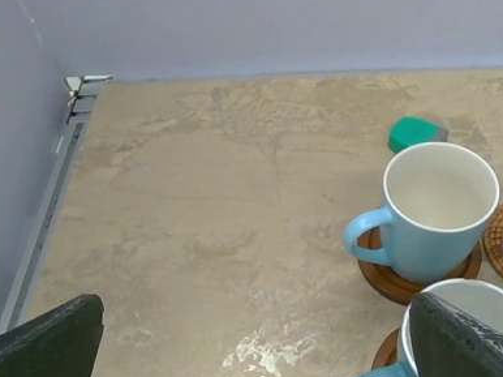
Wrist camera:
Estimate how far the teal block sits to the left or right of the gripper tips. Reply in plain English.

From here, 5.9 in right.

Would the teal block remain out ahead of the end effector after it moves 20 in forward? Reply YES or NO.

NO

